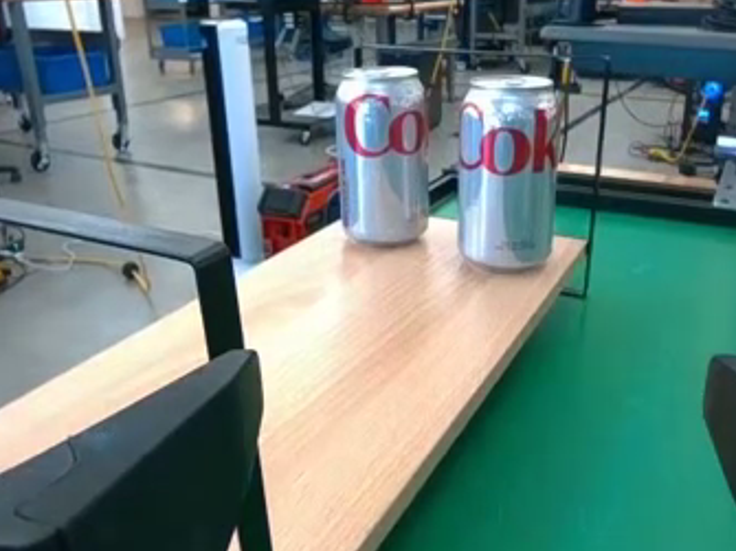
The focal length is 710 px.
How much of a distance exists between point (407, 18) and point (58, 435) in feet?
12.232

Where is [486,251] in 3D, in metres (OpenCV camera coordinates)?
(0.081, -0.017, 0.479)

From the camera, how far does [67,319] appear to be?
2131 millimetres

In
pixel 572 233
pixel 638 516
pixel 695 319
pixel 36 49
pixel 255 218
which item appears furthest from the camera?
pixel 36 49

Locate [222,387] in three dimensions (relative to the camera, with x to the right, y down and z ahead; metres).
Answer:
(-0.018, 0.014, 0.092)

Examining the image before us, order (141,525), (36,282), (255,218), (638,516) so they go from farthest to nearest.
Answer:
(36,282) > (255,218) > (638,516) > (141,525)

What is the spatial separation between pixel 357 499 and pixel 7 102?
14.403 ft

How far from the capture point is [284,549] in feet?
0.859

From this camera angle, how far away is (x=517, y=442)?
1.236 ft

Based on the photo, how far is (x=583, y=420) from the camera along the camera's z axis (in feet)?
1.285

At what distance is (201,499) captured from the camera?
8.5 cm

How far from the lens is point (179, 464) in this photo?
7.8cm

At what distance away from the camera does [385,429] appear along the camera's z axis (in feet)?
1.071

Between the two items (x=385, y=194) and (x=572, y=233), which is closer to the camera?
(x=385, y=194)

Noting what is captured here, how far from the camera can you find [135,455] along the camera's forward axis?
7.2 centimetres

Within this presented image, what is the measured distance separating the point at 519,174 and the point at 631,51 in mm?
533

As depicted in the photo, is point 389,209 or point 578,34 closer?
point 389,209

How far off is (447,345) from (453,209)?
0.362 metres

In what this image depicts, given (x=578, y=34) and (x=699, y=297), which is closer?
(x=699, y=297)

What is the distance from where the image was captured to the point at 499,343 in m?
0.391

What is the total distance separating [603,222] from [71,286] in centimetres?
205.5

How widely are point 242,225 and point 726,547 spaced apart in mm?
1029

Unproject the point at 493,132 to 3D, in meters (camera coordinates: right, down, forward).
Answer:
(0.080, -0.090, 0.443)
